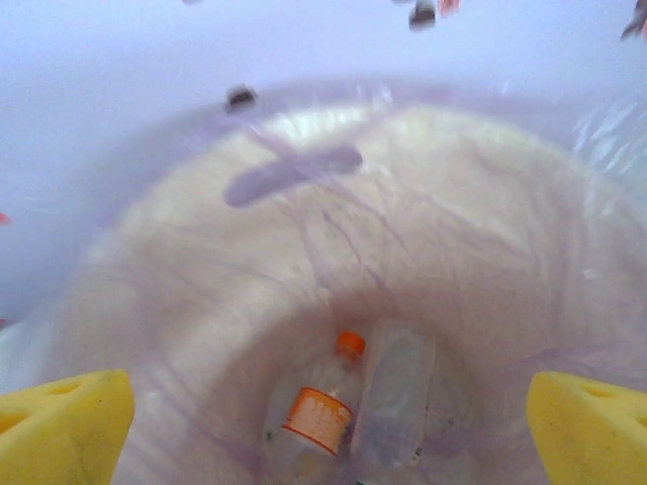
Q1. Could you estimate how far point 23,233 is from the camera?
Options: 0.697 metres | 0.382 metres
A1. 0.382 metres

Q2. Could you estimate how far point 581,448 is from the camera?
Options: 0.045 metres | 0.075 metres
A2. 0.075 metres

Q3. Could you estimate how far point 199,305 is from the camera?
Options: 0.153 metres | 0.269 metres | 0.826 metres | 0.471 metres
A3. 0.269 metres

